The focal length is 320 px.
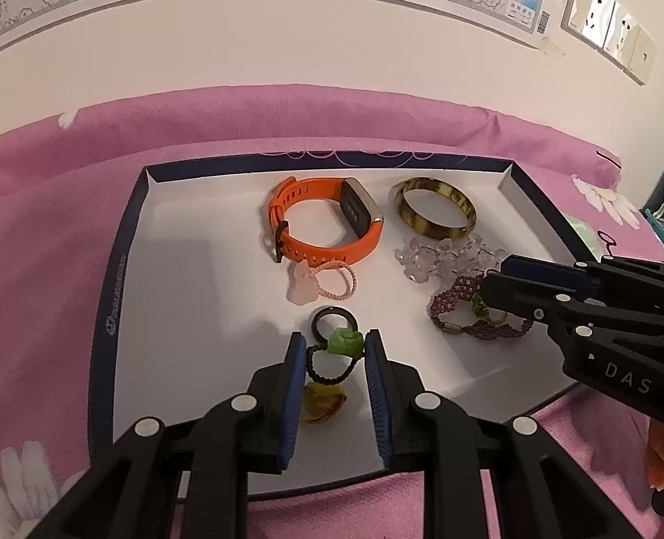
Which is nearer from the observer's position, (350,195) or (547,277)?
(547,277)

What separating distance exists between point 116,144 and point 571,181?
49.1 centimetres

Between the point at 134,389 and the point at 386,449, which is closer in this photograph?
the point at 386,449

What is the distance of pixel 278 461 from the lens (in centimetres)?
6.8

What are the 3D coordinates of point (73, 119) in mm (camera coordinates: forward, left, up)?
(200, 238, 135)

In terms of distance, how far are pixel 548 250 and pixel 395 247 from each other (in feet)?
0.455

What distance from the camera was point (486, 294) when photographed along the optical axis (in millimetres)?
154

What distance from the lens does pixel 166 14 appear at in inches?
6.89

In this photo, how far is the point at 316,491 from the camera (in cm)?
8.8

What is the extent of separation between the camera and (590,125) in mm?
331

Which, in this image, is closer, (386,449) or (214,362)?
(386,449)

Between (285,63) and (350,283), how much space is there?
20.4cm

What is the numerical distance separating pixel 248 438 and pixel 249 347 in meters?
0.074

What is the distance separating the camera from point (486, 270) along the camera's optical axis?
188 mm

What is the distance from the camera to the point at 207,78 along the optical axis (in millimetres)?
231

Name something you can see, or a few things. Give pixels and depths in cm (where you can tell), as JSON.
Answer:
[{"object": "green-charm ring", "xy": [344, 341]}, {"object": "cloth", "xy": [15, 236]}, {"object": "orange watch", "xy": [325, 220], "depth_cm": 20.0}, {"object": "white tray", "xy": [204, 288], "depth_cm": 15.8}, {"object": "watch strap", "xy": [315, 249], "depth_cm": 16.4}]

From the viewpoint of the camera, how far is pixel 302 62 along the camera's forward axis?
24.1 centimetres

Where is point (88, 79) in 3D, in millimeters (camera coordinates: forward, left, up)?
(192, 222, 170)
